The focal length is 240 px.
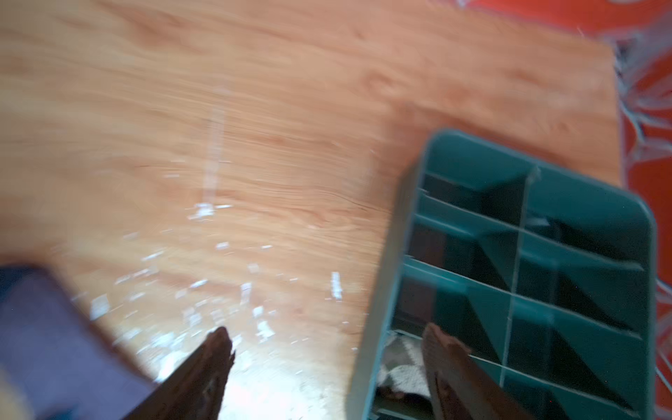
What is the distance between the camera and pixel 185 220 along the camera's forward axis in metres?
0.273

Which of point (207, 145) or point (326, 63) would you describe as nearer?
point (207, 145)

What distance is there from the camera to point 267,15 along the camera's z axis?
33.3cm

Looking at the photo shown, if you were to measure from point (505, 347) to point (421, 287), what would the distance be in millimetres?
89

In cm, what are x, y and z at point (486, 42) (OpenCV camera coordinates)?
(23.9, -22.8, 35.5)

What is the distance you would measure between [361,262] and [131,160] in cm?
29.7

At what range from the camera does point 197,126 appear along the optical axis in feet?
0.968

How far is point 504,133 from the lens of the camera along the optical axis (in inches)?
12.93

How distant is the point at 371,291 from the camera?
0.901 feet

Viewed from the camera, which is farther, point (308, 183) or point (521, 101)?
point (521, 101)

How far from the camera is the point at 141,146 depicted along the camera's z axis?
0.285 metres

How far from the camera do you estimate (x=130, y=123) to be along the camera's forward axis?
11.40 inches

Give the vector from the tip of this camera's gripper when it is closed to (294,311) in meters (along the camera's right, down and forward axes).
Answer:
(-0.038, 0.062, 0.170)

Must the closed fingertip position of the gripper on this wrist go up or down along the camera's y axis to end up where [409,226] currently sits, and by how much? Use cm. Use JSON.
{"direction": "up", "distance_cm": 3.2}

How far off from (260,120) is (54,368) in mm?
319

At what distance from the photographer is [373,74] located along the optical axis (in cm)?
32.9

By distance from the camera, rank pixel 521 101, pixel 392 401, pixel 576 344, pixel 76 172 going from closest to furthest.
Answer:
pixel 392 401
pixel 576 344
pixel 76 172
pixel 521 101

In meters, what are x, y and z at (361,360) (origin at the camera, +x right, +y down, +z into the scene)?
(0.033, 0.151, 0.243)

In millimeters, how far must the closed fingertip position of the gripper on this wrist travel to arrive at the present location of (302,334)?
189

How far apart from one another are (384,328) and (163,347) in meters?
0.233

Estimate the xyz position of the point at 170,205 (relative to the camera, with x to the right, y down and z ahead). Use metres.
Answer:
(-0.185, 0.002, 0.275)

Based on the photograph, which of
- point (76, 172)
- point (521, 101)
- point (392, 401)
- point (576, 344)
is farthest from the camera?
point (521, 101)

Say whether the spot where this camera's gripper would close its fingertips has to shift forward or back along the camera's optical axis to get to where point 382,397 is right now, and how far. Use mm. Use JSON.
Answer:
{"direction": "forward", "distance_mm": 108}

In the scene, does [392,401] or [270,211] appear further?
[270,211]

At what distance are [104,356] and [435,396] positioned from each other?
31.3 centimetres

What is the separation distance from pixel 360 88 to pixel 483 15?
236 millimetres

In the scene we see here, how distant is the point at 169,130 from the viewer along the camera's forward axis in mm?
292
